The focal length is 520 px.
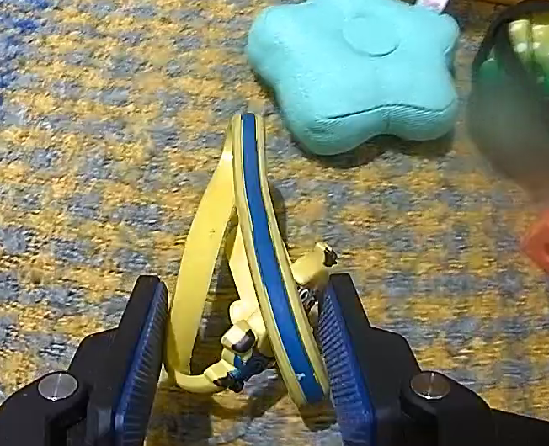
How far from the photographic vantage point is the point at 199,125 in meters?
0.18

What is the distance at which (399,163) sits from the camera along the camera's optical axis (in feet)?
0.58

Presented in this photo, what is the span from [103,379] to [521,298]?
13.6cm

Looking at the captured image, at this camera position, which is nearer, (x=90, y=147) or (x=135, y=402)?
(x=135, y=402)

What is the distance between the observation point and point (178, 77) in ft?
0.61

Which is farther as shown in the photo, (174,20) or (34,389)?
(174,20)

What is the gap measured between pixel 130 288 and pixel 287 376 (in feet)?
0.22

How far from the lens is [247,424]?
5.33 inches

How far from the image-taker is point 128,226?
158 mm

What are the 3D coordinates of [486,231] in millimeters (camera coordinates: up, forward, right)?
(-4, 170, 73)

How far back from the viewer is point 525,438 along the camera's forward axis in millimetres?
72

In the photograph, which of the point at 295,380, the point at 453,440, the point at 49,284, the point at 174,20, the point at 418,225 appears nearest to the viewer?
the point at 453,440

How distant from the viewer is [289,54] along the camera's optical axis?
0.17 metres

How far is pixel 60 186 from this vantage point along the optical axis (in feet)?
0.53

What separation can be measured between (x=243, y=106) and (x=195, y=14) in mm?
52

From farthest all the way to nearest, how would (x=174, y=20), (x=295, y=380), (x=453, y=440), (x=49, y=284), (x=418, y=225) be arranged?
(x=174, y=20), (x=418, y=225), (x=49, y=284), (x=295, y=380), (x=453, y=440)

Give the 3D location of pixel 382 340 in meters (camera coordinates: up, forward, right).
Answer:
(-0.022, 0.093, 0.020)

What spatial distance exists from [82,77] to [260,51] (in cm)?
6.9

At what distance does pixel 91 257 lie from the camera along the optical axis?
0.499 ft

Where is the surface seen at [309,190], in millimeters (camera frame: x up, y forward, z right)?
(11, 170, 11)

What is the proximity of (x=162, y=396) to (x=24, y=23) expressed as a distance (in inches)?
6.37

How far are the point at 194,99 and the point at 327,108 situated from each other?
0.05 m

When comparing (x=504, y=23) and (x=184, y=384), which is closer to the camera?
(x=184, y=384)
